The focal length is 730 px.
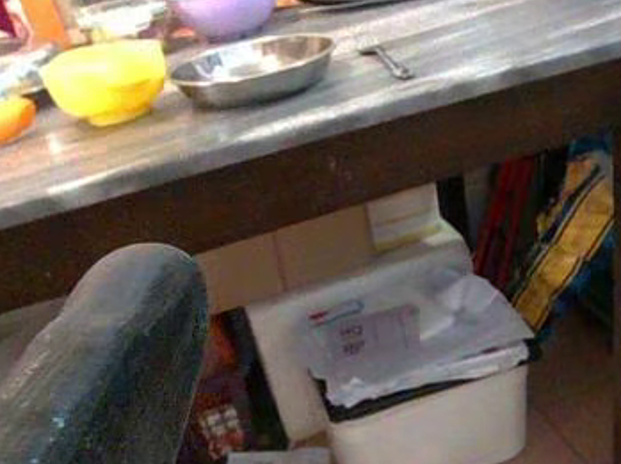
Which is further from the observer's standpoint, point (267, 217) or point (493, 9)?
point (493, 9)

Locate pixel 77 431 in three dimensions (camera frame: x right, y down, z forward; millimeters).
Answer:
(-20, 17, 65)

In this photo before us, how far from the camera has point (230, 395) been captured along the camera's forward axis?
1201mm

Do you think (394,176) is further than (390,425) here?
No

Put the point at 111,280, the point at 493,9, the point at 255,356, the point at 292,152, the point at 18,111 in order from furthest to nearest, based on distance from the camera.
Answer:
the point at 255,356, the point at 493,9, the point at 18,111, the point at 292,152, the point at 111,280

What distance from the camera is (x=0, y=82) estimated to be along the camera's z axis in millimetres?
750

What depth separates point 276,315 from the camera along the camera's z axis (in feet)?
3.72

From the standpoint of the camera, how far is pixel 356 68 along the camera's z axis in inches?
26.61

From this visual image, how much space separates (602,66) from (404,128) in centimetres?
19.9

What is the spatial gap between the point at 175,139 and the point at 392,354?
0.53 m

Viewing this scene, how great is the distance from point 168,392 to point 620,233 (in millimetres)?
782

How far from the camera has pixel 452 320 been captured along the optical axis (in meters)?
1.03

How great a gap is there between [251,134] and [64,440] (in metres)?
0.51

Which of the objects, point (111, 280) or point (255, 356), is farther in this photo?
point (255, 356)

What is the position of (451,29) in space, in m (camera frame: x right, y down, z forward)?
(0.147, -0.213, 0.746)

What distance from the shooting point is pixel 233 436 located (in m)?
1.23

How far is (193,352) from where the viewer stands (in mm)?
98

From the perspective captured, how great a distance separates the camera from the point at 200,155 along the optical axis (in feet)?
1.81

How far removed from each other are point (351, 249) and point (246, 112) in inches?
22.78

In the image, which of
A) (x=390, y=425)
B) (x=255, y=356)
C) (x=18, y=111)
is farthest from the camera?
(x=255, y=356)

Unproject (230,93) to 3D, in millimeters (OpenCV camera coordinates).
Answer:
(-65, -115, 611)

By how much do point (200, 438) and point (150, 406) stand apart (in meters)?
1.19

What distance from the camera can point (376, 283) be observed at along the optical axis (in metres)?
1.14
